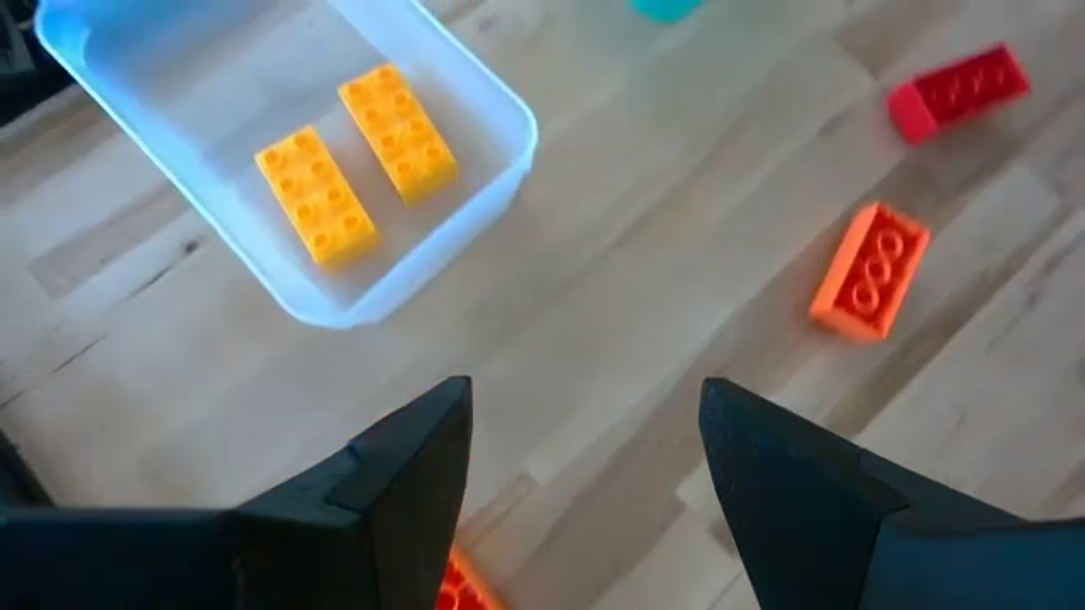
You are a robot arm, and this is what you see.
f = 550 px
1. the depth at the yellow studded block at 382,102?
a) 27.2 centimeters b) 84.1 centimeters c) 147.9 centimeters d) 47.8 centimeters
a) 27.2 centimeters
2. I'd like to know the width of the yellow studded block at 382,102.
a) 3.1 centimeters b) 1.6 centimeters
a) 3.1 centimeters
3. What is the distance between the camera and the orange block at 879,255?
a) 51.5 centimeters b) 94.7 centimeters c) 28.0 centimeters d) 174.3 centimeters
c) 28.0 centimeters
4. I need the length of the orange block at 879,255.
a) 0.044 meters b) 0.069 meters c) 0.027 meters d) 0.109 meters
b) 0.069 meters
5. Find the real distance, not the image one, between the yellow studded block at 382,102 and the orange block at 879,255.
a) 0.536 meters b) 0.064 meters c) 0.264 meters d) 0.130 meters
c) 0.264 meters
